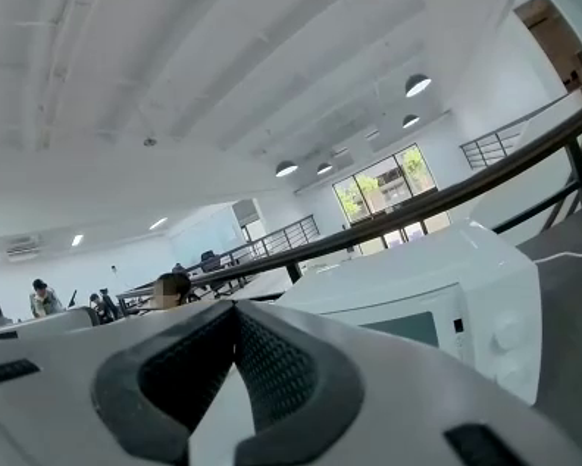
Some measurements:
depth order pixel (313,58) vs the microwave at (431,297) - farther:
pixel (313,58)
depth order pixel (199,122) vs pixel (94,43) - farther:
pixel (199,122)
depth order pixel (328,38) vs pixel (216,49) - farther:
pixel (328,38)
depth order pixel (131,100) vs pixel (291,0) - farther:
pixel (131,100)
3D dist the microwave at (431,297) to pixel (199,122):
4.88 meters
